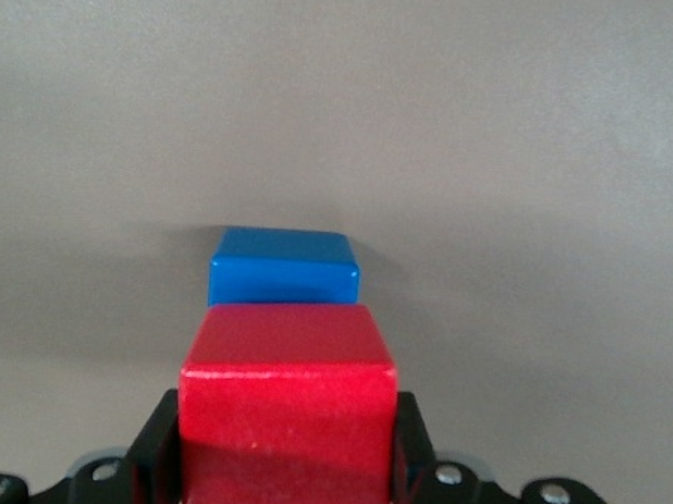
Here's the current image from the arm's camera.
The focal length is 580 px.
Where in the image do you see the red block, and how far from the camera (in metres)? (286, 426), 0.134 m
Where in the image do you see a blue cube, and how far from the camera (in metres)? (281, 266), 0.189 m
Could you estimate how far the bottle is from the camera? can't see any bottle
